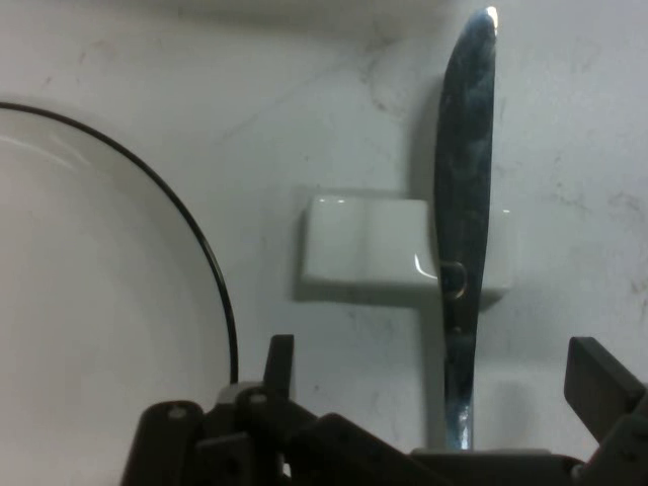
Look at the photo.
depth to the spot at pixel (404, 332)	0.208 m.
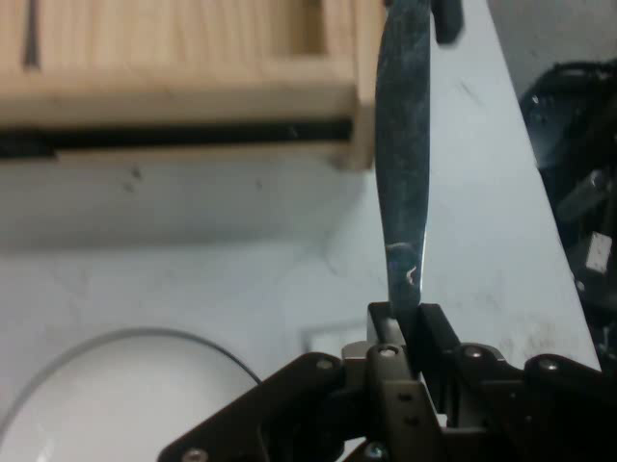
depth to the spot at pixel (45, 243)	0.375 m.
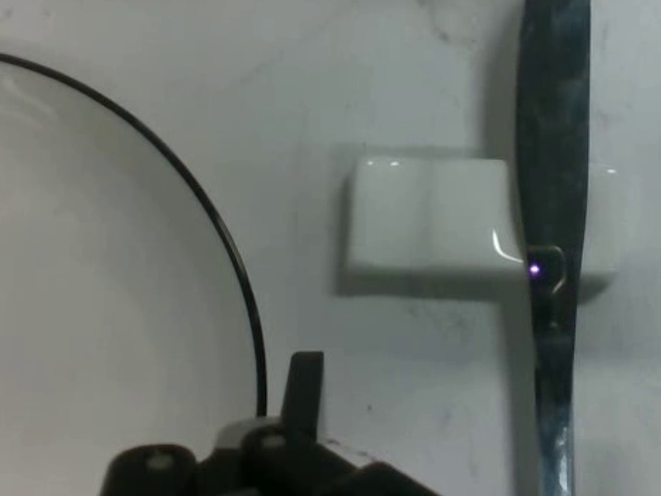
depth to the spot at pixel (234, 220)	0.232 m.
